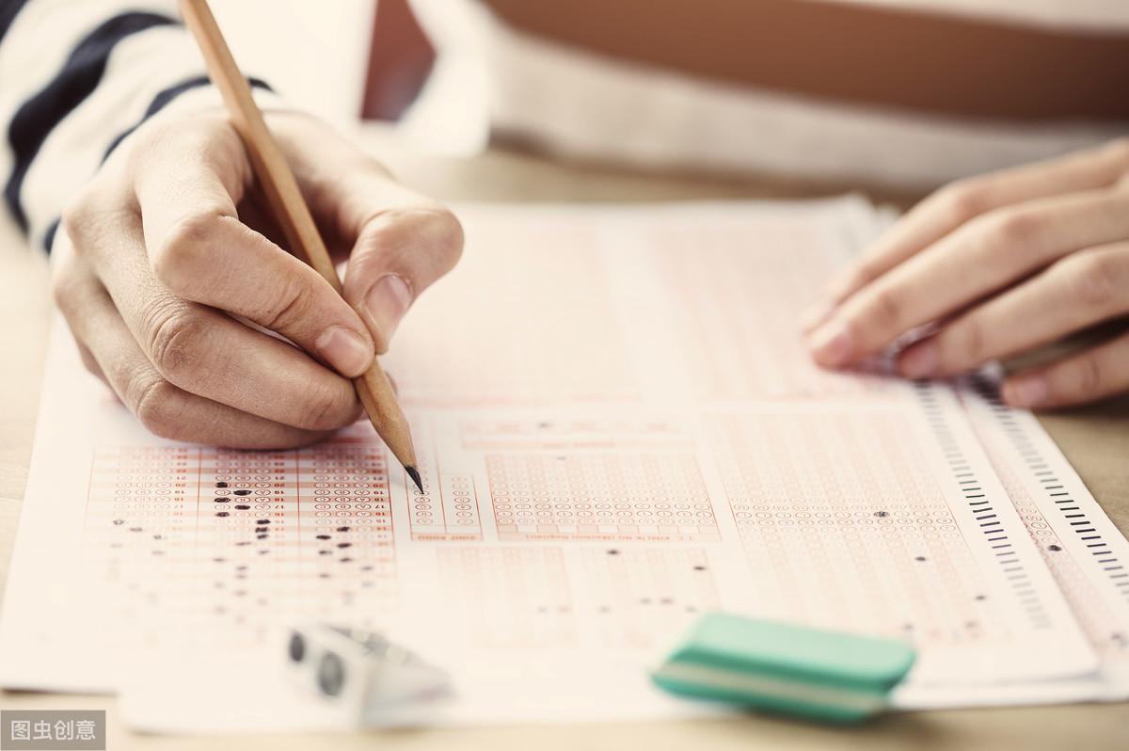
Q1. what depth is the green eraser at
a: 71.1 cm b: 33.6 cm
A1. b

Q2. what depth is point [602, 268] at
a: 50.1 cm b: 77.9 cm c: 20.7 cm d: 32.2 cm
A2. a

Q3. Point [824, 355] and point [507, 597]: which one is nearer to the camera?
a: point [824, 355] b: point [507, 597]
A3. b

